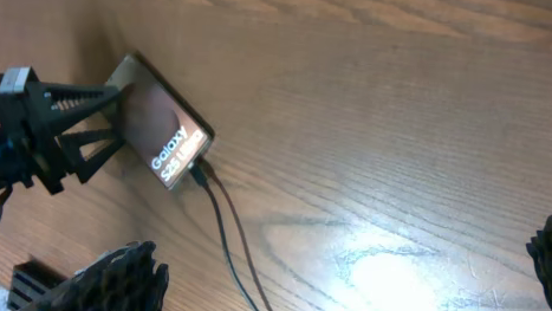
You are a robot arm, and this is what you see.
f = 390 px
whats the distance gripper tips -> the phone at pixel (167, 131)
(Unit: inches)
15.1 in

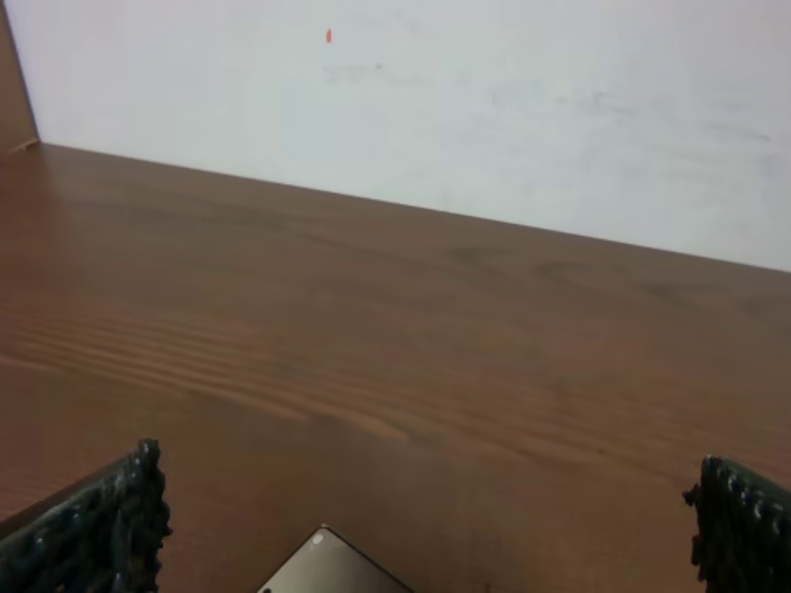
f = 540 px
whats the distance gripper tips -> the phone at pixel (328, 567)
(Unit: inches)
7.3 in

